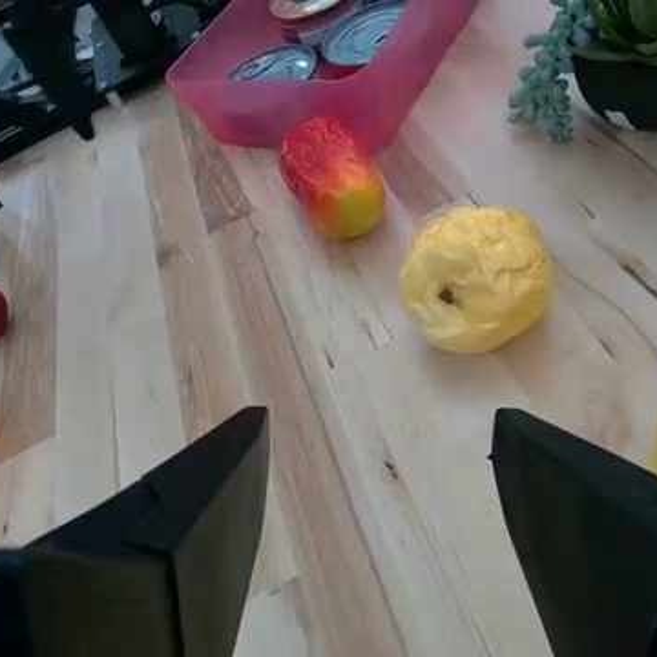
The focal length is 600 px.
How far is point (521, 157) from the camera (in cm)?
37.6
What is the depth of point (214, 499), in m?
0.072
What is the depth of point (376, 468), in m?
0.288
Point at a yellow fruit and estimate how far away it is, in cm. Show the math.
Location: (477, 278)
Opposite edges: (398, 279), (552, 279)
Apparent size = 552 − 398 = 154 px
True size ≈ 7.1 cm
Depth = focal length × true size / apparent size = 600 × 7.1 / 154 = 27.7 cm
